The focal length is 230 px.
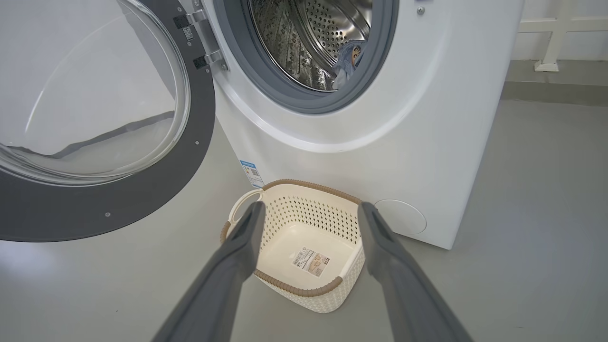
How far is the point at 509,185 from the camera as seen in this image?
557mm

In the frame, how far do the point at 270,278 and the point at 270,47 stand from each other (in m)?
0.471

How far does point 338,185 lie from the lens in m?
0.506

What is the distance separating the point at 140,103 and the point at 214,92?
140mm

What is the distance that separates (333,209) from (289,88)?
0.274 metres

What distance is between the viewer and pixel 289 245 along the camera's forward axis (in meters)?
0.562

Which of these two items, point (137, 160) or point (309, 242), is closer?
point (137, 160)

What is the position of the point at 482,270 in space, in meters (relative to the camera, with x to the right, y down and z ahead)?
(0.331, 0.188, 0.422)

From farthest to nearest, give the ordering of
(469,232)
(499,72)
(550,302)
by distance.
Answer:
(469,232)
(550,302)
(499,72)

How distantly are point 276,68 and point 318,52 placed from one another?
0.213 m

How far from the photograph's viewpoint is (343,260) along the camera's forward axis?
1.637ft

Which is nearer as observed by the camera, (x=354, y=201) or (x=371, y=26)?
(x=371, y=26)

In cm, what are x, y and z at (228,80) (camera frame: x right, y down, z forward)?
(-16.4, -19.3, 51.0)

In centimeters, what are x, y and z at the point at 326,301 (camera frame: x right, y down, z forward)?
(3.4, 20.0, 35.0)

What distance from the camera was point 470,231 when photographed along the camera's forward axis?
48.7 centimetres

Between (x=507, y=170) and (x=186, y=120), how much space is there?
0.777 meters

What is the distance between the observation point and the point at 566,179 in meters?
0.532

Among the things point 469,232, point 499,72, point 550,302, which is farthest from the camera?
point 469,232

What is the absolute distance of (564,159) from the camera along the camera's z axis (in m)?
0.578

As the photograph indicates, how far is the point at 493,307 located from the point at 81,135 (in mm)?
721

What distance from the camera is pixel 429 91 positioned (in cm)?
28.9

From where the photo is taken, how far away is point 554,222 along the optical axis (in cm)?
45.7

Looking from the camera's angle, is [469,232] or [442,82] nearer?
[442,82]
